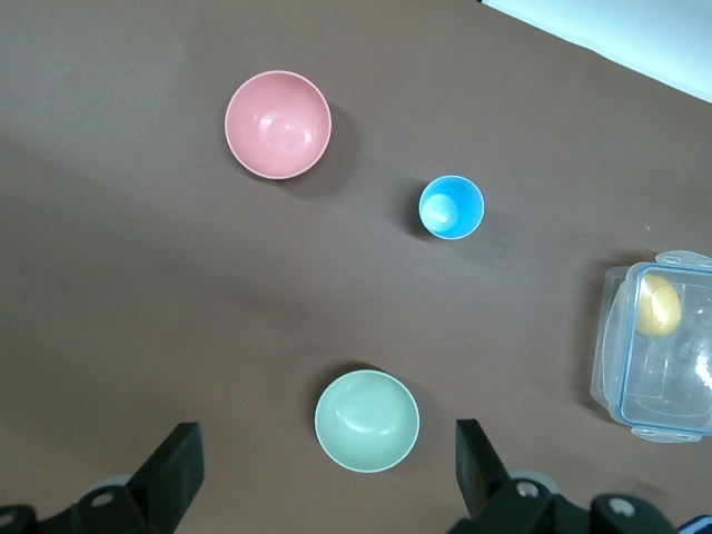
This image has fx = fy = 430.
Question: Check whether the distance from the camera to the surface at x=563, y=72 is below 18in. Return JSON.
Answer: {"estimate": false}

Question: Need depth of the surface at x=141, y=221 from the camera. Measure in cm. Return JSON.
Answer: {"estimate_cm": 59.9}

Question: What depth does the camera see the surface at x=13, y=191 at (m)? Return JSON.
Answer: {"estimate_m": 0.601}

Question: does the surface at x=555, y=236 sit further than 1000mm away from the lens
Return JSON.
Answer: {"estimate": false}

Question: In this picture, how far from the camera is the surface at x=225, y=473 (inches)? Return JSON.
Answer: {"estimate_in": 24.1}

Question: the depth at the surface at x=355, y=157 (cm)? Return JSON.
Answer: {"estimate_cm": 58.8}

